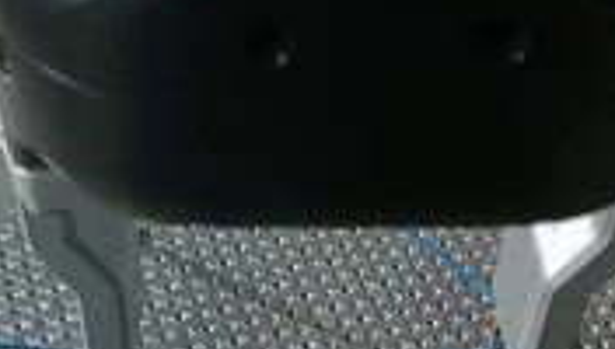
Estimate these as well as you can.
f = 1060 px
Depth reading at the spot at pixel <15, 235>, in mm? A rough figure will do.
702 millimetres

Distance of the spot at pixel <452, 287> from the lens, in mm? A rough figure will do.
709 millimetres

the spot at pixel <389, 291> further than 1100 millimetres from cam
(Y/N)
N

Give me the range from the camera to the spot at pixel <253, 301>. (in mm) A rough figure will do.
677 millimetres

Find the real distance, not the image one, between the spot at pixel <267, 284> and the spot at pixel <197, 329>. (in mm) A rough figure will do.
63 millimetres

Say how far the spot at pixel <389, 291> is from the spot at pixel <452, 287>. (in mm) A rough figure will do.
43 millimetres

